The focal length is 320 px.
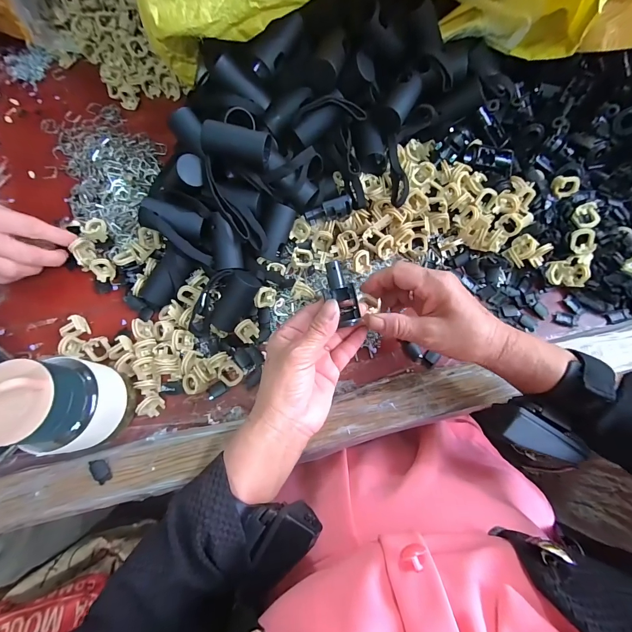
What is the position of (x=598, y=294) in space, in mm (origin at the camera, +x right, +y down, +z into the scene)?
(316, -24, 357)

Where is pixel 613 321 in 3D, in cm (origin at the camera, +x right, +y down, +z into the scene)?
(33.2, 0.6, 35.6)

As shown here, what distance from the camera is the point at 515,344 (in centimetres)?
24.3

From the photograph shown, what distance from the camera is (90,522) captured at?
0.698 metres

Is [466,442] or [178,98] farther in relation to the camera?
[178,98]

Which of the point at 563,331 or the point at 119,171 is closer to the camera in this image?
the point at 563,331

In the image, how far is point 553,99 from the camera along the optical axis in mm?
418

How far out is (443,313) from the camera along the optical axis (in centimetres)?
25.1

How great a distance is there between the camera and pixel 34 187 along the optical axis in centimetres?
40.8

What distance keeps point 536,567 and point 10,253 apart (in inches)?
18.43

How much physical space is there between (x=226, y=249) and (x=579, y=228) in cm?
38.6

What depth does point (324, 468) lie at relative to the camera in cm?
33.9

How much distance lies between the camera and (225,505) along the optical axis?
211 millimetres

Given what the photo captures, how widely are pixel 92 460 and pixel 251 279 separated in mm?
226

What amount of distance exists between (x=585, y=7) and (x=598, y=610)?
1.579 ft

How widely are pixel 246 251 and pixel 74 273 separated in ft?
0.690

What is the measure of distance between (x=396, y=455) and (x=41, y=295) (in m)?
0.434

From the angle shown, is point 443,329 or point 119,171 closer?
point 443,329

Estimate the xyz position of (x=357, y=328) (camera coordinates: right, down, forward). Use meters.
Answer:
(0.038, 0.011, 0.290)

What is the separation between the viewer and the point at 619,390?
9.04 inches

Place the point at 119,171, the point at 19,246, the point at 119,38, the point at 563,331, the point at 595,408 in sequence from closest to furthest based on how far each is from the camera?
the point at 595,408
the point at 19,246
the point at 563,331
the point at 119,171
the point at 119,38

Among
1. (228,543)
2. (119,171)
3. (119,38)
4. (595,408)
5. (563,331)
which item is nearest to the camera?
(228,543)

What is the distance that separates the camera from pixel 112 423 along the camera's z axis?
0.291 m
